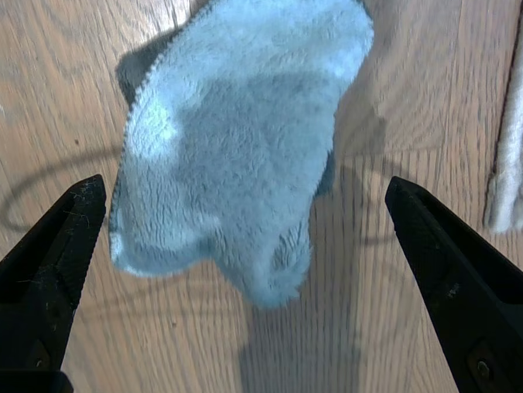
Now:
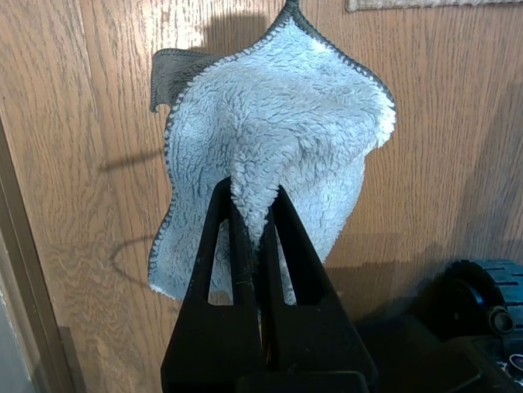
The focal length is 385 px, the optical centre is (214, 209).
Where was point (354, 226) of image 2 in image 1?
out of view
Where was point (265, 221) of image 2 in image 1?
moved
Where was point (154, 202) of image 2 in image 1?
out of view
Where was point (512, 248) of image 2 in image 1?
out of view
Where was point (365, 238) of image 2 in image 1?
out of view
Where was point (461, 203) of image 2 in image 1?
out of view
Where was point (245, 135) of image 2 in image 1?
moved
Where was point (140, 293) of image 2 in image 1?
out of view
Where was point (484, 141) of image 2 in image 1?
out of view
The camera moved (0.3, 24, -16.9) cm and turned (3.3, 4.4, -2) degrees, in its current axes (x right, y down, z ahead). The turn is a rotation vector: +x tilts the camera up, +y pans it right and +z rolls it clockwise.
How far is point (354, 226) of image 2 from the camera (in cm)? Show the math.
Same point in image 1: out of view, so can't triangulate
Estimated depth ≈ 51.1 cm
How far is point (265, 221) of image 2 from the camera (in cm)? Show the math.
Same point in image 1: it moved, so can't triangulate
Estimated depth ≈ 11.2 cm
